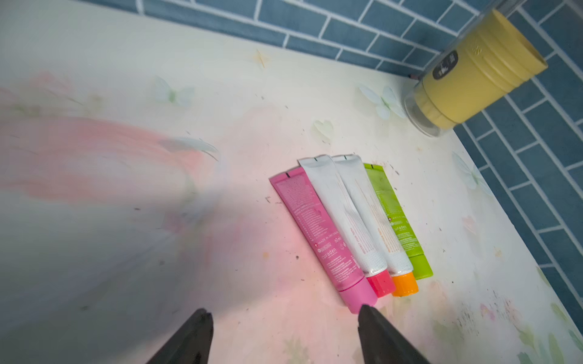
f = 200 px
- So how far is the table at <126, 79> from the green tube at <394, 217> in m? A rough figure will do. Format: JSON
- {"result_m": 0.33}
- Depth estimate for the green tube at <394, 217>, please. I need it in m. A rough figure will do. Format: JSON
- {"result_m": 0.25}
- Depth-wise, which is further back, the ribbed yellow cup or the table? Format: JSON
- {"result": "ribbed yellow cup"}
